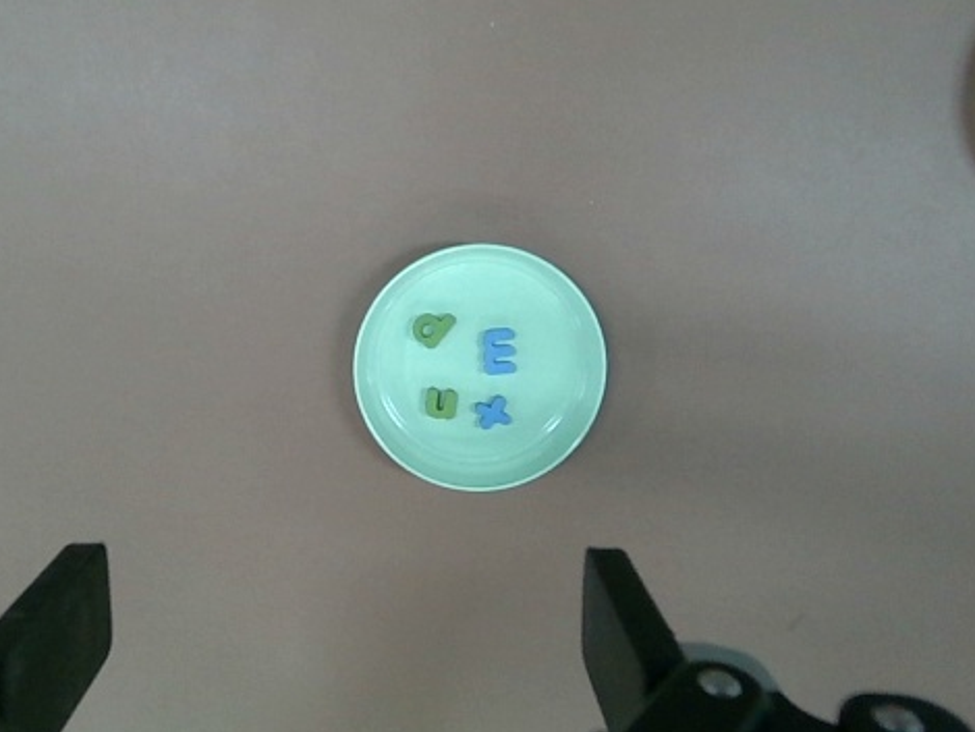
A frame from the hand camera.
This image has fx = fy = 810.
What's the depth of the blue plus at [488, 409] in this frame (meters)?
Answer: 0.659 meters.
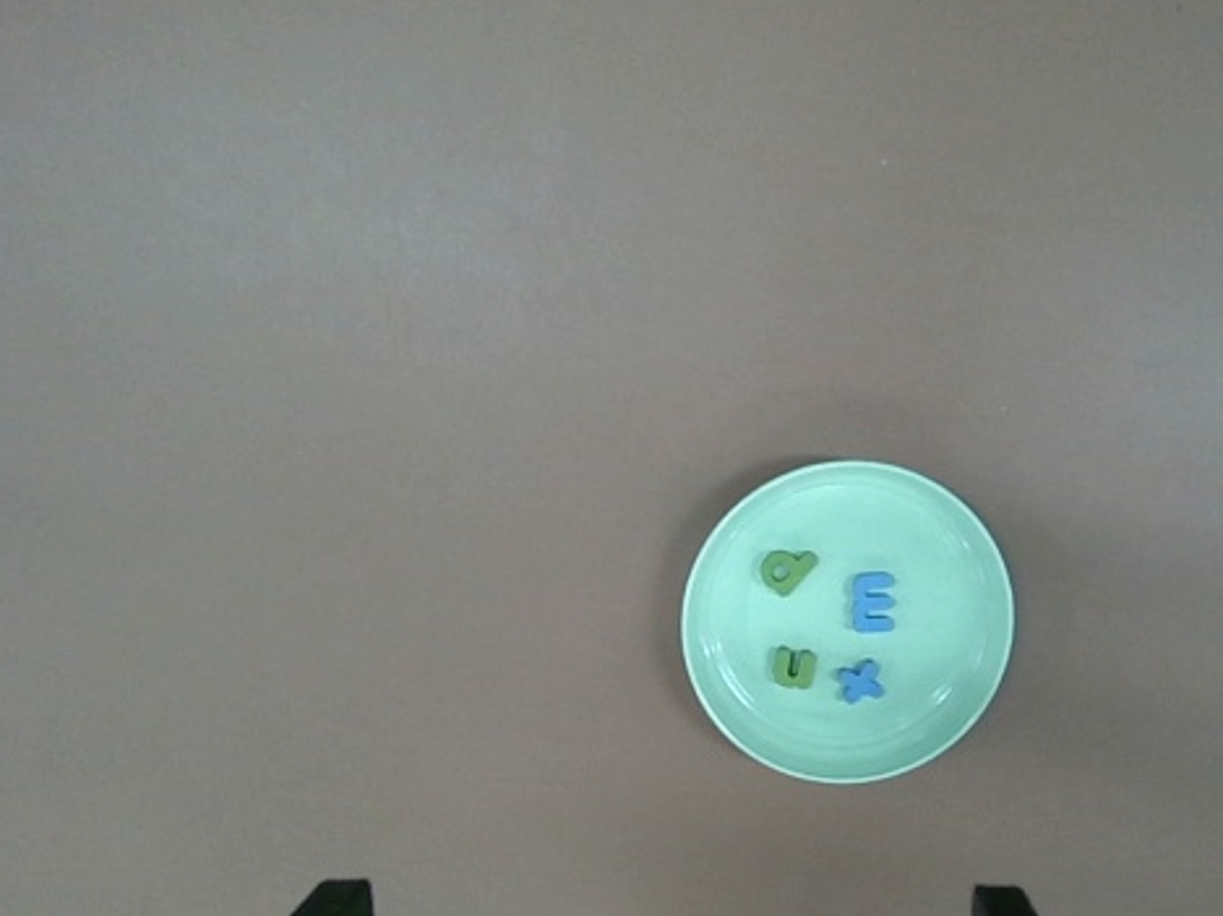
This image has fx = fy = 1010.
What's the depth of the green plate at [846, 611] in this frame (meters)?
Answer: 0.631 meters.
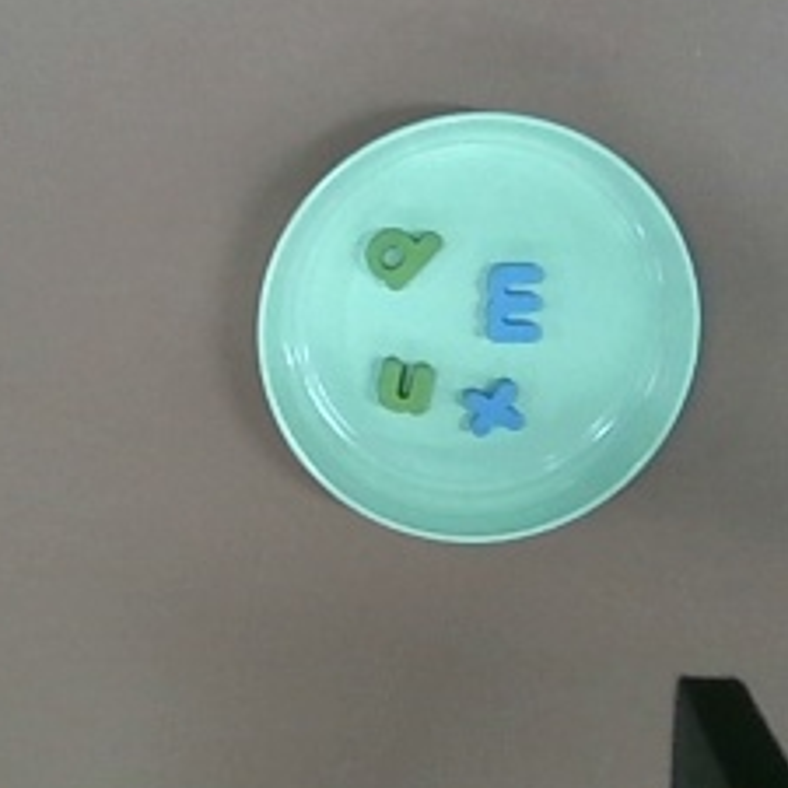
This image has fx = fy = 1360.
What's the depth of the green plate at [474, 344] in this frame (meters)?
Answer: 0.637 meters.
